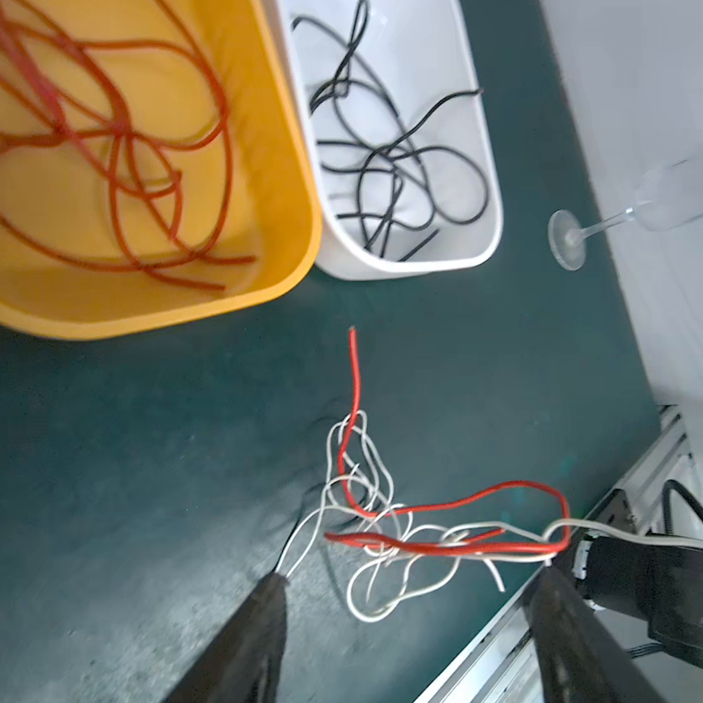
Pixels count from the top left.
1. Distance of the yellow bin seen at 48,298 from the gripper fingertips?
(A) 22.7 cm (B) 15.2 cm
A
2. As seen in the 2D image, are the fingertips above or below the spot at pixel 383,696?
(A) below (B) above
B
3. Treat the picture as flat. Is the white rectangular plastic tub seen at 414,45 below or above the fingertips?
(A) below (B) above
B
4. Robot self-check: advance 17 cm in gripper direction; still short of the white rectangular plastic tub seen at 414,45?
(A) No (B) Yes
B
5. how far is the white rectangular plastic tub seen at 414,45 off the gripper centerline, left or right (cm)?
Right: 0.3 cm
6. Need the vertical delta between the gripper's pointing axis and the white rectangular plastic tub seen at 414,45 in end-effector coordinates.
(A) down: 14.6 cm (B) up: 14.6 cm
B
